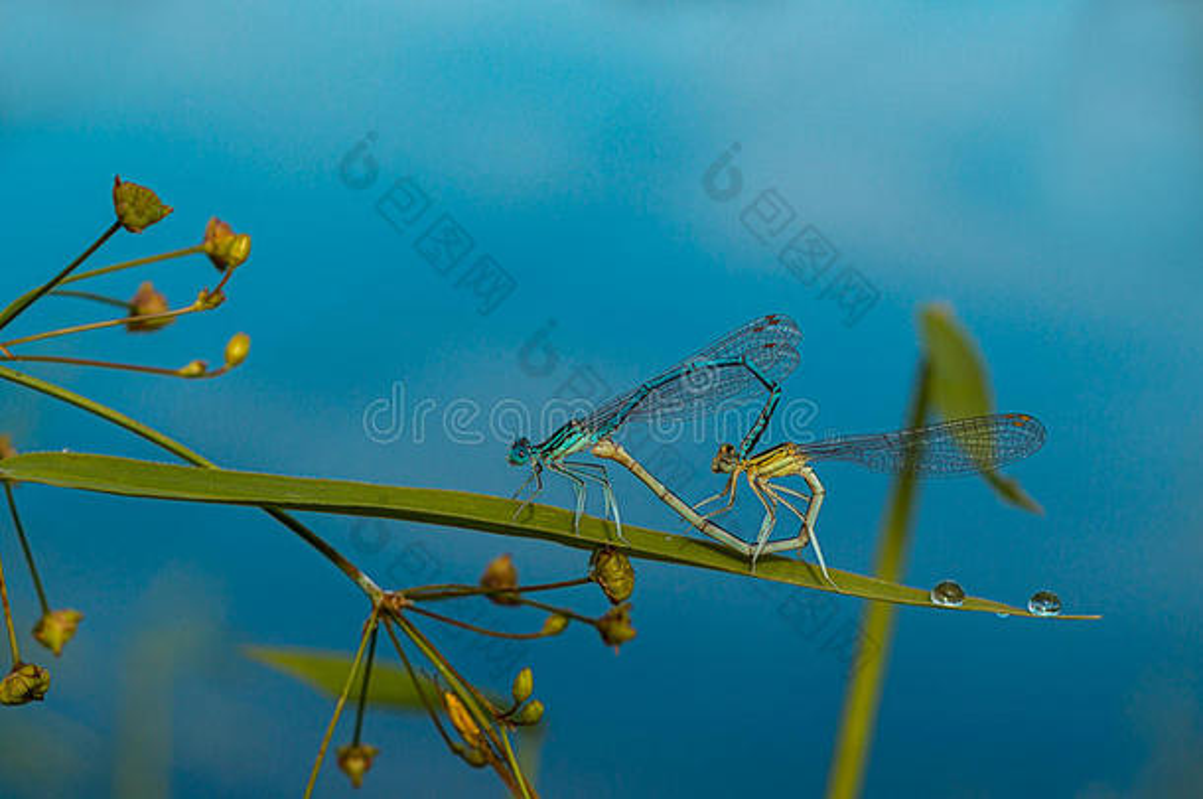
From the lens, the damselfly @ (872, 454) is about 12.1 centimeters away.
From the lens, the mating damselfly pair is about 11.9 centimeters away.
From the lens, the surface at (403, 620) is about 8.4 centimeters away.
From the lens, the surface at (109, 480) is about 8.0 centimeters away.
From the lens, the surface at (393, 502) is about 8.0 centimeters away.
